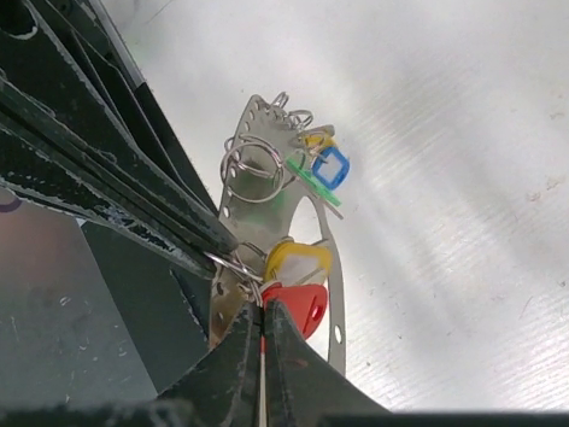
(1) Tell me how far into the scene pixel (403, 31) sits, measured from the camera. [inches]
Solution: The camera is 14.5 inches from pixel (403, 31).
(2) How far does pixel (426, 85) lie from the point of view of this shot? [inches]
Solution: Somewhere near 14.2 inches.
(3) What's the range from the camera to pixel (226, 286)? [inches]
Solution: 6.2 inches, roughly.
(4) What distance separates pixel (370, 209) from the camera? [inches]
Solution: Roughly 14.4 inches.
(5) What depth would a depth sensor at the camera report for pixel (392, 328)? [inches]
Solution: I'd say 13.8 inches.
(6) Check whether the distance from the camera to pixel (101, 244) is below 40 inches.
Solution: yep
(7) How far into the scene is pixel (544, 267), counting from the camera? [inches]
Solution: It's 12.6 inches away.
(8) Work out how far pixel (392, 328) is from pixel (403, 31). [inches]
Solution: My estimate is 8.0 inches.
